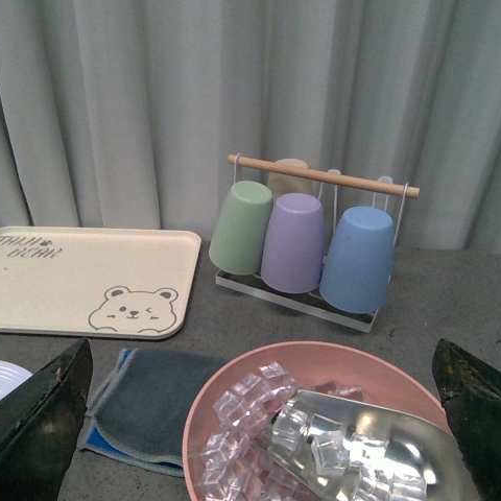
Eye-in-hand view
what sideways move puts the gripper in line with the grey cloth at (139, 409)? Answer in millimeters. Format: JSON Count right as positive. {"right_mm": -89}
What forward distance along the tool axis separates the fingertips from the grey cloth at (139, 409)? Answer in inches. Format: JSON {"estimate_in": 8.0}
